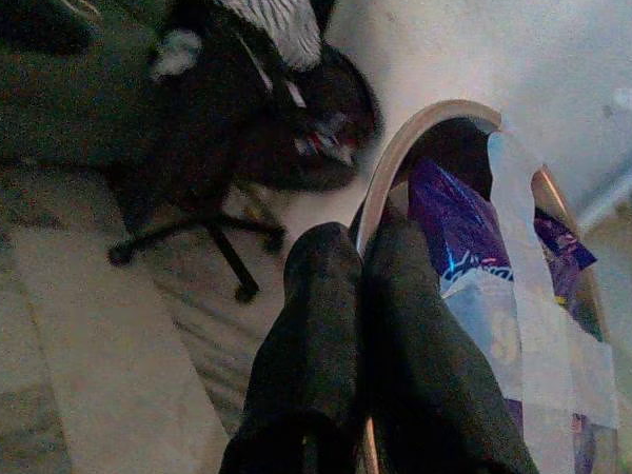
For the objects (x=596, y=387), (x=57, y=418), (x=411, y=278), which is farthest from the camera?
(x=57, y=418)

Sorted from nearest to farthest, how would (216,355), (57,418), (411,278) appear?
(411,278), (57,418), (216,355)

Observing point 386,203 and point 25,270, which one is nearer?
point 386,203

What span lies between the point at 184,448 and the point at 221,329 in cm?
31.0

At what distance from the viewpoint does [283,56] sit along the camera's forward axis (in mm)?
887

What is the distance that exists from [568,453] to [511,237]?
6.7 cm

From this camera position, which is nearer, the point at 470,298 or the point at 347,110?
the point at 470,298

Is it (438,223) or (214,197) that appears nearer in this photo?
(438,223)

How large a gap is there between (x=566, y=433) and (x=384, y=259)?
9.2 centimetres

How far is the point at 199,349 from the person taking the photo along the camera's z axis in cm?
101.8

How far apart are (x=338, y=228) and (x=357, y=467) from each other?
0.151 feet

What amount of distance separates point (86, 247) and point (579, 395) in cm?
110.6

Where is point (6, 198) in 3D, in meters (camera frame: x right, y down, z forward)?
(-0.726, -0.090, 1.003)

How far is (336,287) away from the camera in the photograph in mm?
69

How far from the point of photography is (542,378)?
122 millimetres

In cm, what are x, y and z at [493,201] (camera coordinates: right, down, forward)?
(6.2, -1.2, 14.6)

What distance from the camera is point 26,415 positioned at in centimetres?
75.2

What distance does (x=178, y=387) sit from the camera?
92.5 cm

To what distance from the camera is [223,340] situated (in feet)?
3.53

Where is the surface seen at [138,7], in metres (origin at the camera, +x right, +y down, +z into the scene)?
(-0.408, -0.527, 0.975)

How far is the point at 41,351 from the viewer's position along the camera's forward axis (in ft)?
2.72

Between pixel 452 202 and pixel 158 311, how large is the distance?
3.295ft

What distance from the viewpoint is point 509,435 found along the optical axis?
5.8 cm
